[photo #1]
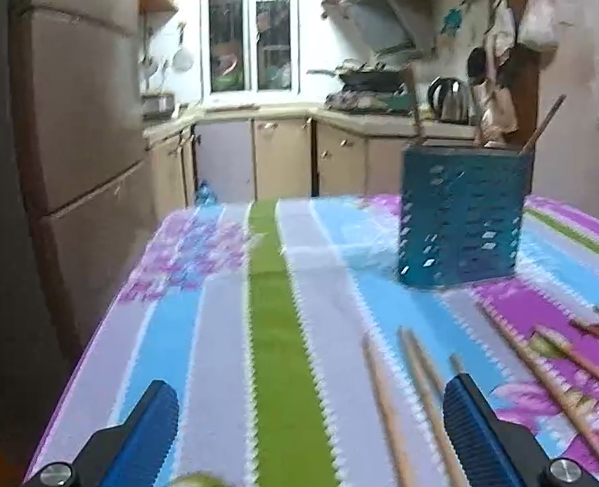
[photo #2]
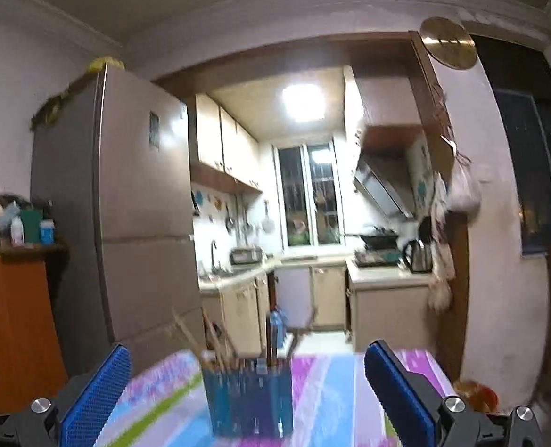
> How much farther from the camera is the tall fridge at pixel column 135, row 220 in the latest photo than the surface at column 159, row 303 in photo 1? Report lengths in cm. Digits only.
55.6
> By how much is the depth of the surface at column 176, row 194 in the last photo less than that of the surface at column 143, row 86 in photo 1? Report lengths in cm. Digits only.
181.0
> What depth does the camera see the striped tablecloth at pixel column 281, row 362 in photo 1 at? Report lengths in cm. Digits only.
30.9
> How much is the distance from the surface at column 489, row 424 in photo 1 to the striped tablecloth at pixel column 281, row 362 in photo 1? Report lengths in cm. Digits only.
23.5
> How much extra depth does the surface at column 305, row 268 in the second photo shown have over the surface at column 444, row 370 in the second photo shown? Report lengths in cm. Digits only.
174.7
